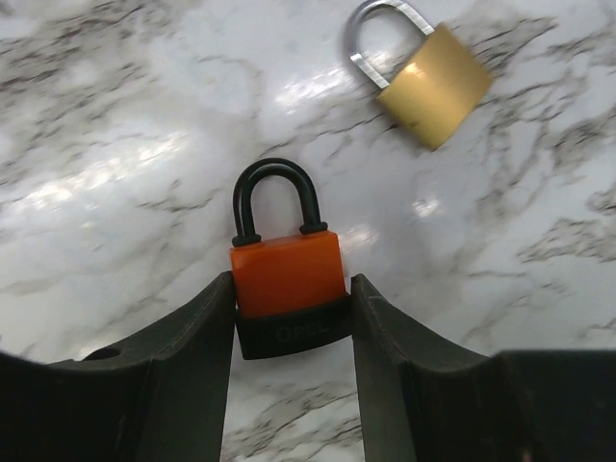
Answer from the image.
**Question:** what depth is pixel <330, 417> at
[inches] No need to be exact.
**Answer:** 7 inches

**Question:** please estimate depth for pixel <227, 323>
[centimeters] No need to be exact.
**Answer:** 12 centimeters

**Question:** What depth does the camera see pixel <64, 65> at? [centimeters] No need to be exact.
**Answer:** 13 centimeters

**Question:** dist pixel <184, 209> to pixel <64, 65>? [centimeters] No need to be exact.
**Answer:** 6 centimeters

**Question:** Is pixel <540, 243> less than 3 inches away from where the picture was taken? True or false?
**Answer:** False

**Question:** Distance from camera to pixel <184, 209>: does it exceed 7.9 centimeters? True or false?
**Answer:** True

